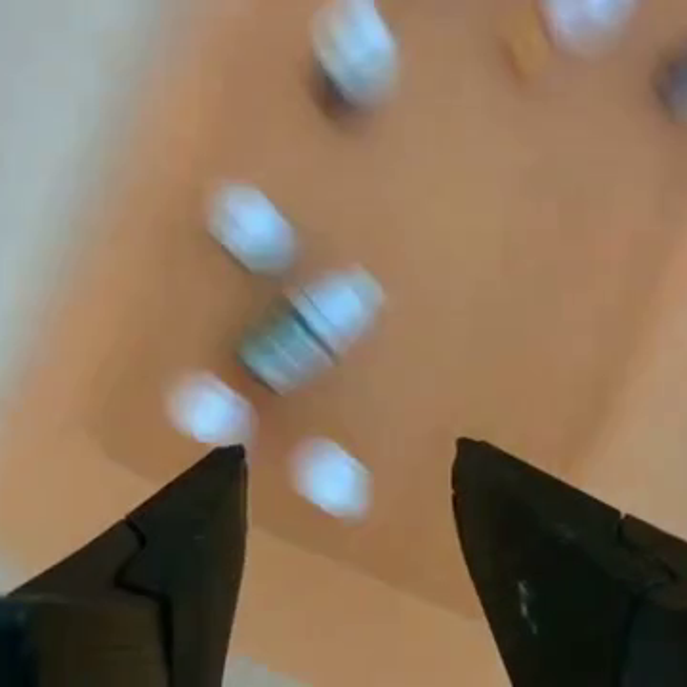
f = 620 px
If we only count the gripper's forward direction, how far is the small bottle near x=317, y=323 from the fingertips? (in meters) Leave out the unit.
0.087
